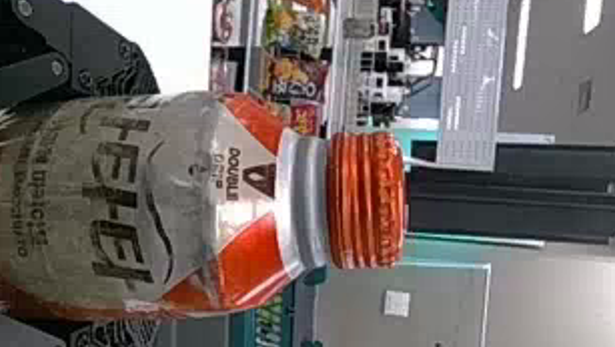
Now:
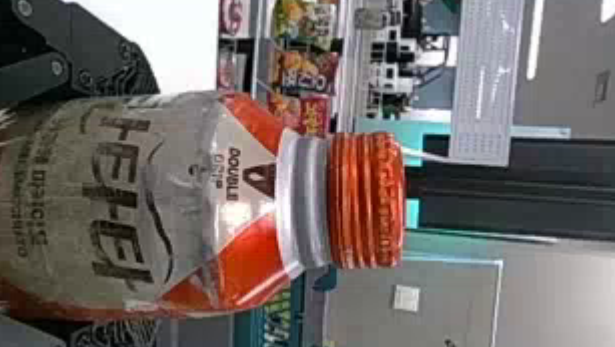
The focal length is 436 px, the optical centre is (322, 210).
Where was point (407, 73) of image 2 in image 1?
[396, 82]
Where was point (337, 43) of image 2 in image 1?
[327, 51]
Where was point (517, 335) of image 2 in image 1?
[506, 339]
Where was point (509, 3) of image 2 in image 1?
[493, 13]
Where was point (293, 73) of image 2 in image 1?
[283, 80]
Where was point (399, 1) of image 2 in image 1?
[388, 11]
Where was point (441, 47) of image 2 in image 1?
[430, 57]
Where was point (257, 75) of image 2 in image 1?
[248, 82]
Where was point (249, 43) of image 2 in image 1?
[240, 51]
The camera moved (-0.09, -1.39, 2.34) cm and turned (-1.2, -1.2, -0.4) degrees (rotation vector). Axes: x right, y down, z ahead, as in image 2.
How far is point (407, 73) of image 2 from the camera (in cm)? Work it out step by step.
Same point in image 1: (396, 82)
Lens distortion: small
Corrected for the turn = (396, 82) rotated by (1.2, 1.2, 0.4) degrees = (407, 72)
Shift in y = 72 - 73 = -1 px, too small to triangulate
Depth: about 889.0 cm
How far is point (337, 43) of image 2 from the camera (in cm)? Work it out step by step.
Same point in image 1: (327, 51)
Lens distortion: small
Corrected for the turn = (327, 51) rotated by (1.2, 1.2, 0.4) degrees = (337, 41)
Shift in y = 41 - 43 = -2 px, too small to triangulate
Depth: about 153.6 cm
